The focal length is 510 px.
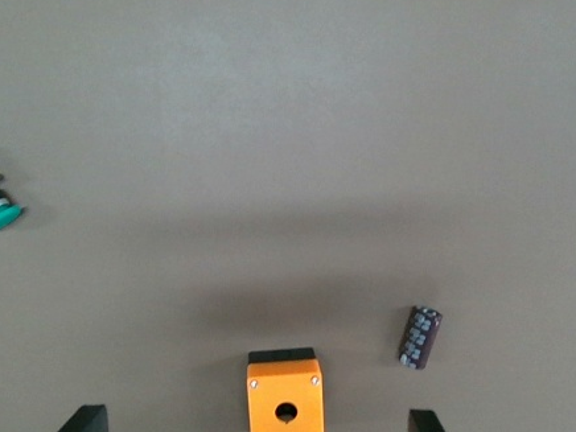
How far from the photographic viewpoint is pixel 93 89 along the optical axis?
0.49 metres

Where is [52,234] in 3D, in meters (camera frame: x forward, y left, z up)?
(0.513, 0.236, -0.019)

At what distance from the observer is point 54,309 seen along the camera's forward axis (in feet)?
1.72

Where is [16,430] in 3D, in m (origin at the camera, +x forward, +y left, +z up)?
(0.543, 0.293, -0.231)

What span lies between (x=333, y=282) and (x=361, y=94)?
194 millimetres

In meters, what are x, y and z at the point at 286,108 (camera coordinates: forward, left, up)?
(0.507, 0.002, 0.105)

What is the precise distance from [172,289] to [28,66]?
0.832 ft

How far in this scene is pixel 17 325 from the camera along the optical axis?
52.5cm

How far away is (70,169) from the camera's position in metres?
0.50

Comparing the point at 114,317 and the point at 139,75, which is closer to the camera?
the point at 139,75

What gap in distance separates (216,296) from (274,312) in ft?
0.21

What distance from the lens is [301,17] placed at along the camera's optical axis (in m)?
0.49

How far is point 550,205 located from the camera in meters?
0.54

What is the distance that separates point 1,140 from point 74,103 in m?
0.08

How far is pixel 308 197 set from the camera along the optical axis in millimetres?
523

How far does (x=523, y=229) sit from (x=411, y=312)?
0.491 feet

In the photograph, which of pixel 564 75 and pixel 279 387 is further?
pixel 564 75

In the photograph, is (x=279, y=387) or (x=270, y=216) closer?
(x=279, y=387)

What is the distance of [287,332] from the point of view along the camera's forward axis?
21.44 inches

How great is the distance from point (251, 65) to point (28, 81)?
211 mm

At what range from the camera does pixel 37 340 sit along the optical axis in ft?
1.74
